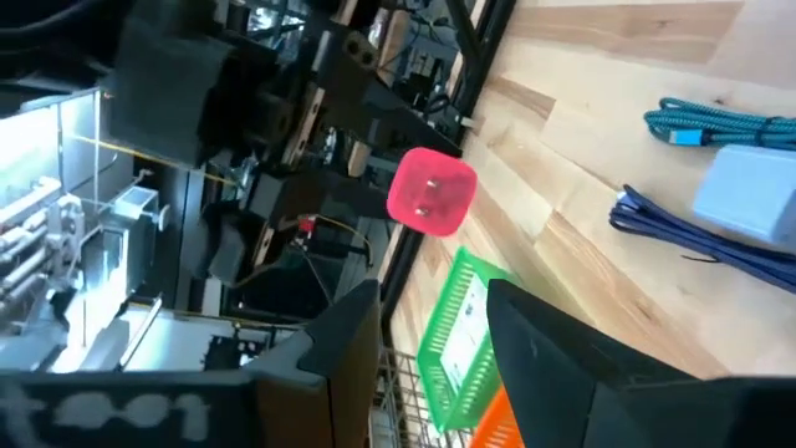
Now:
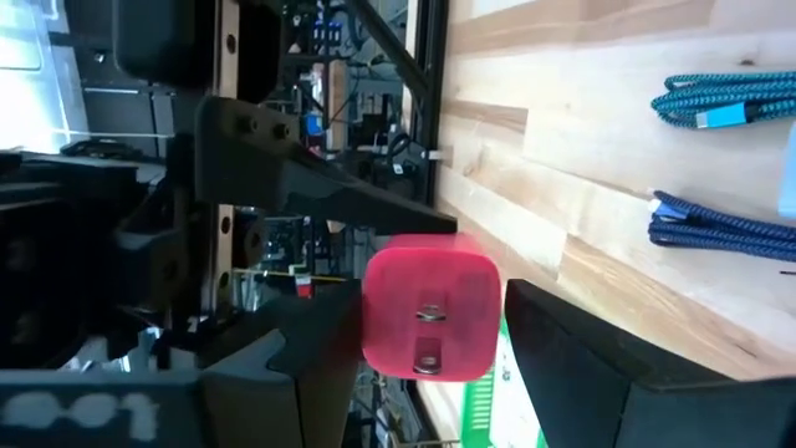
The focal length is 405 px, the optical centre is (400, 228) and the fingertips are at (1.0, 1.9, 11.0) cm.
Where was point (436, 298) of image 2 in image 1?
[439, 180]
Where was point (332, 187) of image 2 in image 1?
[397, 104]
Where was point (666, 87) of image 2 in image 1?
[659, 105]
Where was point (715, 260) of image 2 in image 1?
[648, 244]
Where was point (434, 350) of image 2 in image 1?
[429, 208]
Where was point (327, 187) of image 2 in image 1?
[394, 103]
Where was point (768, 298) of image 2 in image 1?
[672, 277]
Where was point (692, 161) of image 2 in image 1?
[658, 167]
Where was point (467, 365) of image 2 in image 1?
[443, 219]
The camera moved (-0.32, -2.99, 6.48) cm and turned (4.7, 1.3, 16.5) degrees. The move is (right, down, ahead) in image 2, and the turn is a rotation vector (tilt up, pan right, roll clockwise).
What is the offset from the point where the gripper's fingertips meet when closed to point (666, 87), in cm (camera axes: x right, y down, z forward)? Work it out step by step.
In image 1: (659, 105)
Lens distortion: small
Corrected for the turn = (659, 105) rotated by (-4.7, -1.3, -16.5) degrees = (601, 78)
Shift in x = 601 - 666 = -65 px
Pixels from centre = 601 - 400 = 201 px
Depth = (focal length * move right - pixels from centre * move ahead) / shift = (405 * (-0.32) - 201 * 6.48) / (-65) = (-129.6 - 1302.48) / (-65) = -1432.08 / (-65) = 22.0 cm
Right of the camera ~ 14.6 cm
Down from the camera ~ -7.8 cm
Offset = (right, down, depth) - fingertips = (14.6, -7.8, 22.0) - (1.0, 1.9, 11.0) = (13.6, -9.7, 11.0) cm
Between the fingers? no
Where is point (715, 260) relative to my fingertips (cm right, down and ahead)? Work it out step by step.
In image 1: (648, 244)
Lens distortion: small
Corrected for the turn = (648, 244) rotated by (-4.7, -1.3, -16.5) degrees = (635, 207)
Shift in x = 635 - 715 = -80 px
Pixels from centre = 635 - 400 = 235 px
Depth = (focal length * move right - pixels from centre * move ahead) / shift = (405 * (-0.32) - 235 * 6.48) / (-80) = (-129.6 - 1522.8) / (-80) = -1652.4 / (-80) = 20.7 cm
Right of the camera ~ 16.4 cm
Down from the camera ~ 1.7 cm
Offset = (right, down, depth) - fingertips = (16.4, 1.7, 20.7) - (1.0, 1.9, 11.0) = (15.4, -0.2, 9.7) cm
Between the fingers? no
